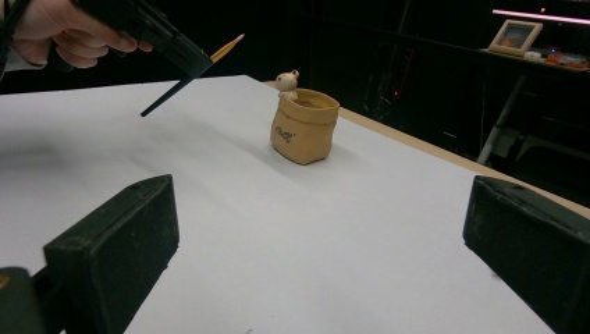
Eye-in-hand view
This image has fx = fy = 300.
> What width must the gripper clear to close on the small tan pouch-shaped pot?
About 7.8 centimeters.
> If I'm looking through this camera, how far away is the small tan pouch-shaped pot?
About 35.6 centimeters.
